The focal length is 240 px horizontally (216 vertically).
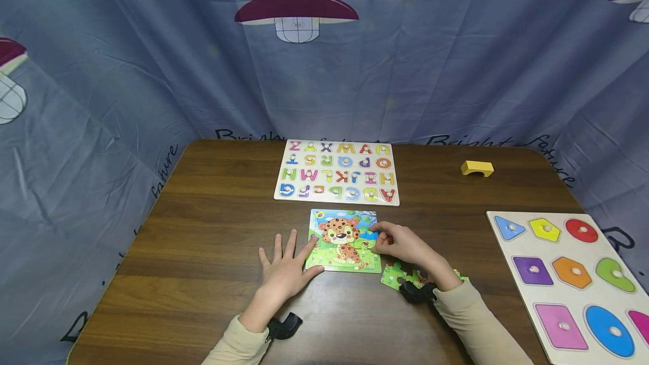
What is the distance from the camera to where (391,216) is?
1.760 ft

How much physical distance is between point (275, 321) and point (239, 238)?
204 millimetres

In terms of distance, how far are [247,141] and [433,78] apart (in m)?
0.504

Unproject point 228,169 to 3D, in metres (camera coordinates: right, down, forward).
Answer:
(-0.242, -0.039, 0.638)

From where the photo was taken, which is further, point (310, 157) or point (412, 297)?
point (310, 157)

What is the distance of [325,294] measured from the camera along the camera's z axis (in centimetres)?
44.3

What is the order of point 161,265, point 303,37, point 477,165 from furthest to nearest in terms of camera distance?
1. point 477,165
2. point 161,265
3. point 303,37

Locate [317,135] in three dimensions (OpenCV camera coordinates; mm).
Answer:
(-4, -149, 680)

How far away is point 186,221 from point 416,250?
0.487 m

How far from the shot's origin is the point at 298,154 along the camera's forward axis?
65.7cm

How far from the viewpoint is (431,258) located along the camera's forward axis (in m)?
0.391

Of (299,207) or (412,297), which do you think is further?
(299,207)

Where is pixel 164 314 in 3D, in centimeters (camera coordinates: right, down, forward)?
(-27.8, 26.2, 42.7)

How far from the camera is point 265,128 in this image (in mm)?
675

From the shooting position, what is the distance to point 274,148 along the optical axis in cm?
67.6

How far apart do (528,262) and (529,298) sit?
77 mm

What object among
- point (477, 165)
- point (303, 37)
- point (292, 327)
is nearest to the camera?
point (292, 327)

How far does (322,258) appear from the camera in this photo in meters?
0.486

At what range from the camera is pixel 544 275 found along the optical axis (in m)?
0.454

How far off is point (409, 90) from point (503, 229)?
0.391 metres

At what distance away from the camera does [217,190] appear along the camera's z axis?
59.9 cm

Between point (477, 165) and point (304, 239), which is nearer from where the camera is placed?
point (304, 239)

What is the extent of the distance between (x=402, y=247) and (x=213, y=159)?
53.8 cm
